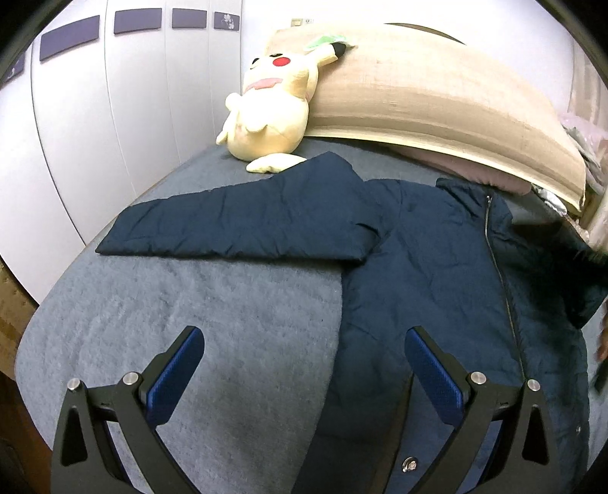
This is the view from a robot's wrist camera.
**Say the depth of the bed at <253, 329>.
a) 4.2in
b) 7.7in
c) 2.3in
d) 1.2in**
b)

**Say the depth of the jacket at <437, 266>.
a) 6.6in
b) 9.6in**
b)

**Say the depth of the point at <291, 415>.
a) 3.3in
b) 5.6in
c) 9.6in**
b)

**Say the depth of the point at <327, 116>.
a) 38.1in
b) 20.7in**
b)

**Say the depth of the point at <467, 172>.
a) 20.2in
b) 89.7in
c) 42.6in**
a)

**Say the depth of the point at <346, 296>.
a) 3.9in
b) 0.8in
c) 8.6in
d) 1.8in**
c)

